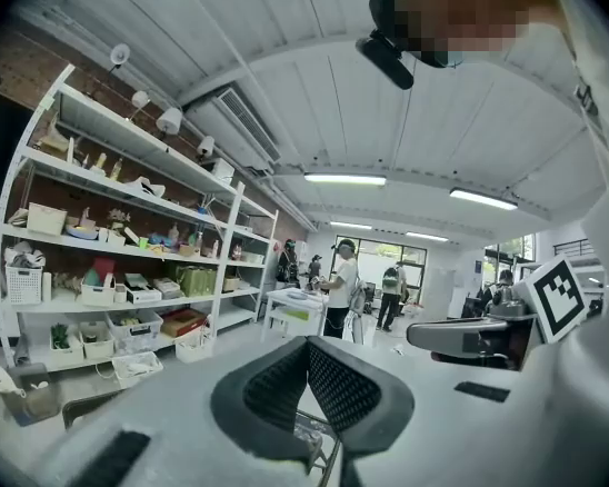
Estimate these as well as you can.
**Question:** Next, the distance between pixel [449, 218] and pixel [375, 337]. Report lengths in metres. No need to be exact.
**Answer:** 3.40

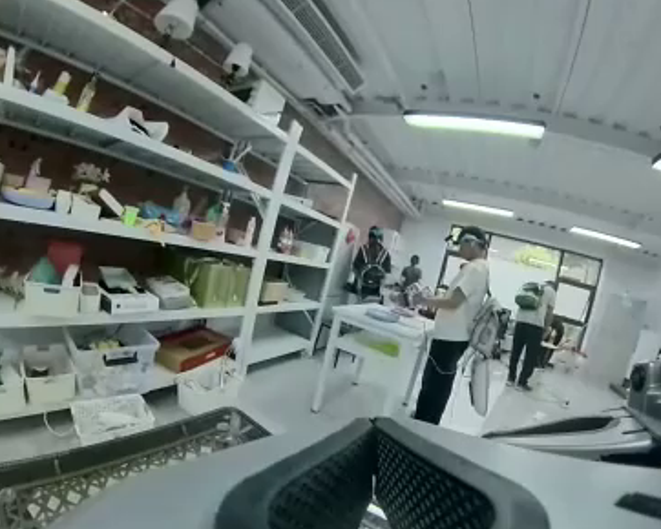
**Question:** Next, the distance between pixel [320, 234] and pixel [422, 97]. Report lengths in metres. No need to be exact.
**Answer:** 1.78

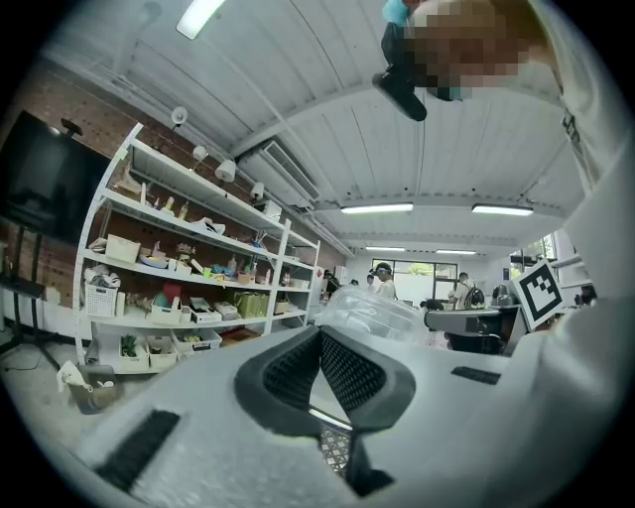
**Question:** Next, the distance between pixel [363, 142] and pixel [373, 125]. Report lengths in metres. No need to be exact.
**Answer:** 0.27

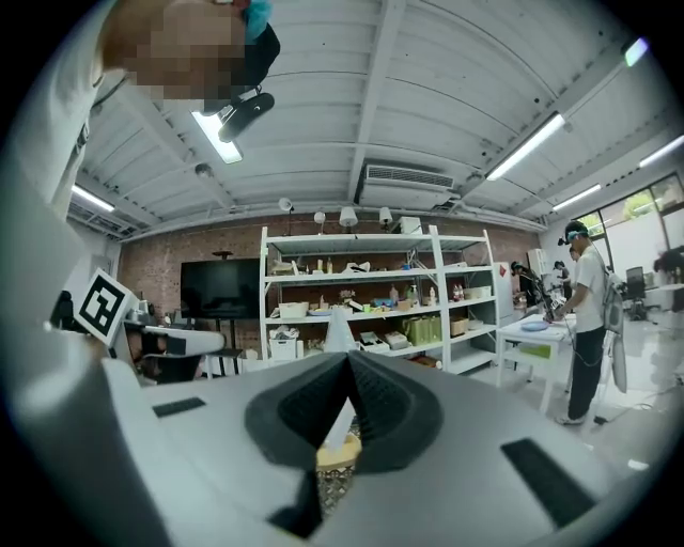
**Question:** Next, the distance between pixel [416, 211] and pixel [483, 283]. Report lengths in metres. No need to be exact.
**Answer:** 1.59

